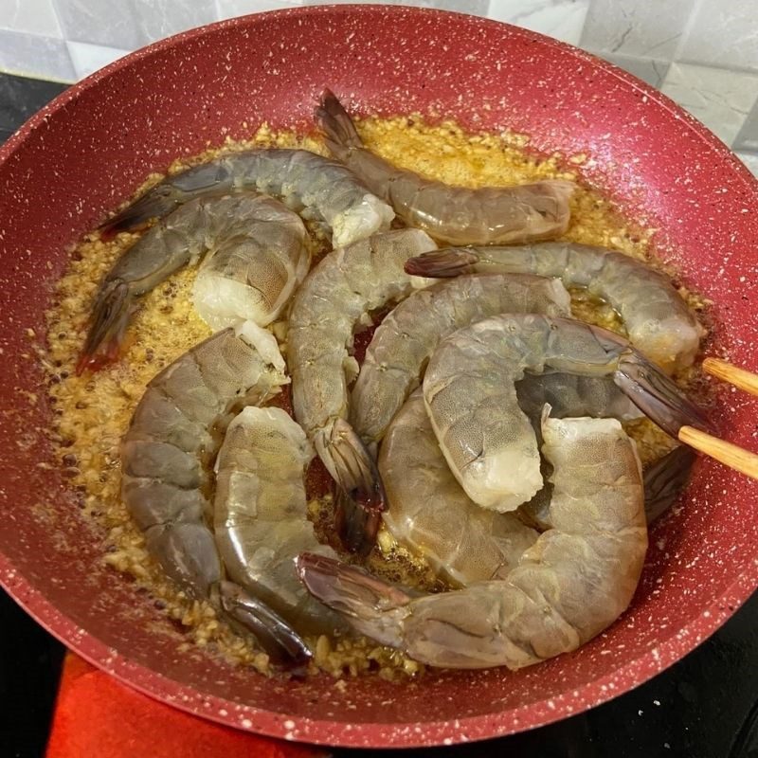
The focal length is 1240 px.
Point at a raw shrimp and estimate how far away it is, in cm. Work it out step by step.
Location: (539, 579)
Edges: (380, 641), (641, 502)
Size in the image = √((641 - 380)² + (641 - 502)²) = 296 px
Physical size ≈ 9.0 cm
Distance = focal length · physical size / size in the image = 1240 · 9.0 / 296 = 37.7 cm
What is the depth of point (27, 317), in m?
0.458
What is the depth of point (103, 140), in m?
0.491
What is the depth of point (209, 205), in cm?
48.3
